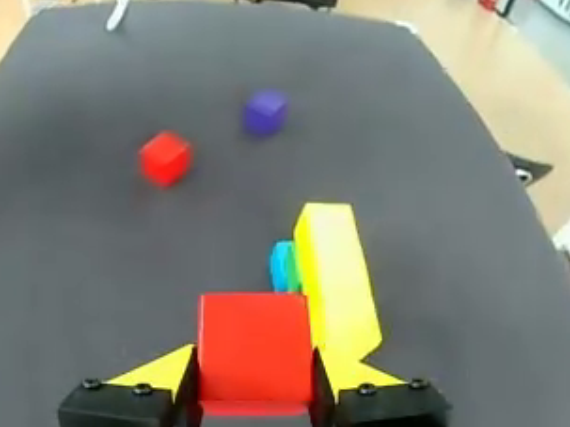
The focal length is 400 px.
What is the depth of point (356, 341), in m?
0.191
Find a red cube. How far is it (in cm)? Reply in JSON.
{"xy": [168, 153], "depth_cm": 33.1}
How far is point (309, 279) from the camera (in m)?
0.227
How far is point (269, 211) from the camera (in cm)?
34.3
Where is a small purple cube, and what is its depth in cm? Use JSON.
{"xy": [268, 106], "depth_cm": 39.1}
